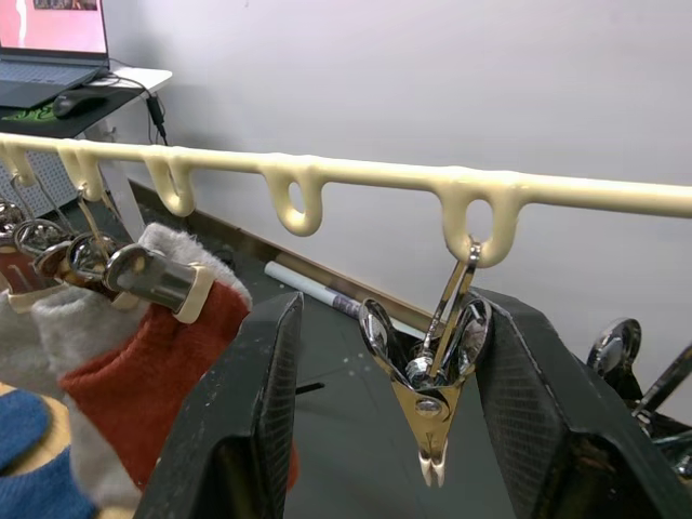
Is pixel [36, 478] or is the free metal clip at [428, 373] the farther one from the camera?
Pixel [36, 478] is the more distant one.
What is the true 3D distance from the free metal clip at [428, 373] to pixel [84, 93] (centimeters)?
My estimate is 100.3 centimeters.
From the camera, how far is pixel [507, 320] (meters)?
Close to 0.080 meters.
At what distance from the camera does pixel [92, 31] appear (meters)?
Close to 0.978 meters.
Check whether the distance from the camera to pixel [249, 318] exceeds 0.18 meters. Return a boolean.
False
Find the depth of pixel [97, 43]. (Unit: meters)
Its depth is about 0.983 meters.
